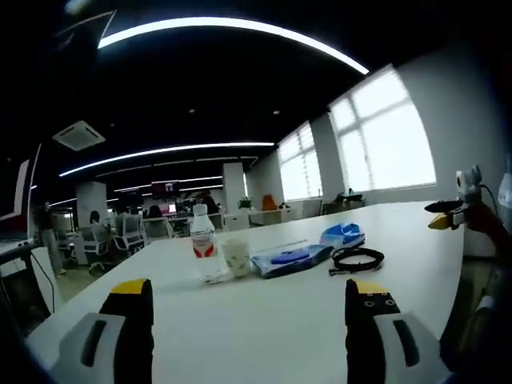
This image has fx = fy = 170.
Prompt: Jaw opening for the cup?
Response: Width-wise, the cup comes in at 5.4 cm.

